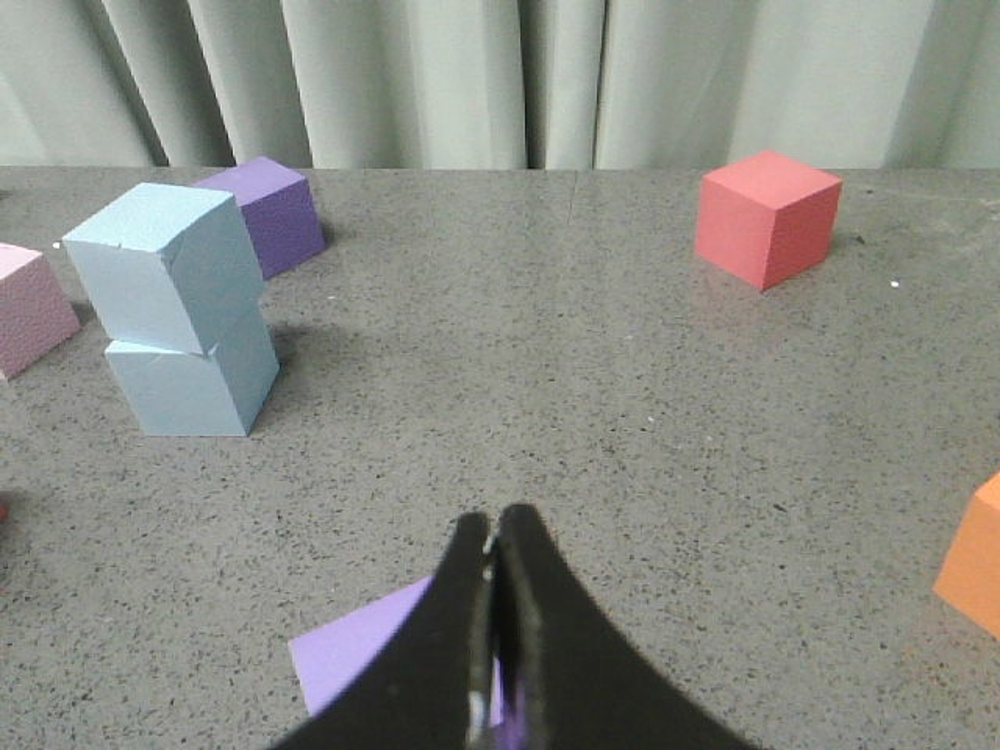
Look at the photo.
Input: Is the x-value of the big purple cube at pixel (272, 194) larger than that of the orange cube at pixel (966, 585) in the image?
Output: no
Input: If the camera image were flipped horizontally, on which side of the red cube at pixel (769, 203) would the big purple cube at pixel (272, 194) appear, right or left?
Output: right
Input: Suppose the orange cube at pixel (966, 585) gets nudged to the left in the picture; would it end up more centred?
Output: yes
Input: If every pixel's y were replaced by height minus y, which side would the red cube at pixel (769, 203) land on, left or right?
Output: right
Input: Under the convention that brightness falls off with distance from the lens in a depth image, which object shows up more dimly, the orange cube at pixel (966, 585) or the big purple cube at pixel (272, 194)?
Output: the big purple cube
Input: If pixels are streamed from the bottom row upward, does the red cube at pixel (769, 203) arrive after the orange cube at pixel (966, 585)?
Output: yes
